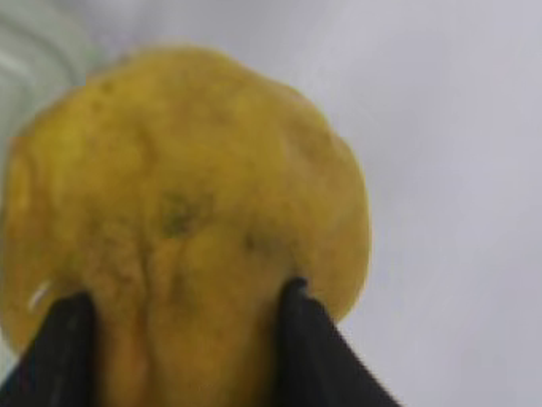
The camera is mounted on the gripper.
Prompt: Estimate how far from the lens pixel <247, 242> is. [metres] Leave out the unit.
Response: 0.114

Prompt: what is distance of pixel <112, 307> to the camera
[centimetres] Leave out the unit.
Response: 10.6

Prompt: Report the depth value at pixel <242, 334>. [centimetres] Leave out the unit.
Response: 10.7

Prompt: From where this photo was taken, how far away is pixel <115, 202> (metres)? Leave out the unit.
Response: 0.114

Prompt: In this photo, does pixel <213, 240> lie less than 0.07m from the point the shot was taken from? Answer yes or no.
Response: No

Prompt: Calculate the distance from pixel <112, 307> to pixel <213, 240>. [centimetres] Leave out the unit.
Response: 1.7

